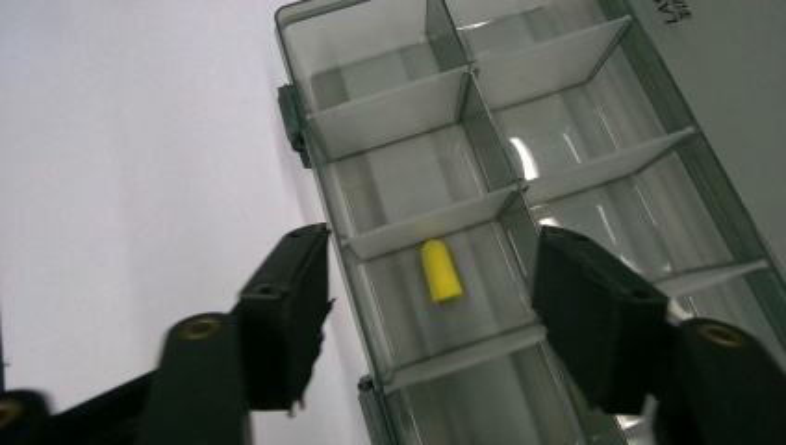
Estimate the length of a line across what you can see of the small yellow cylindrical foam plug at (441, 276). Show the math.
Actual size ≈ 2.3 cm
Edge pixels: (430, 242), (448, 296)
Size in pixels = √((448 − 430)² + (296 − 242)²) = 57 px
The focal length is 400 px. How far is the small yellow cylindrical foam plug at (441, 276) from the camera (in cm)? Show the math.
Depth = focal length × actual size ÷ size in pixels = 400 × 2.3 ÷ 57 = 16.1 cm
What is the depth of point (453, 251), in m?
0.172
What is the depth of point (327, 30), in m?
0.170
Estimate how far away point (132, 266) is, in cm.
18.0
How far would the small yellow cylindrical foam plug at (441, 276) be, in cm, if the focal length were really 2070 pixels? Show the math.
Depth = focal length × actual size ÷ size in pixels = 2070 × 2.3 ÷ 57 = 83.5 cm
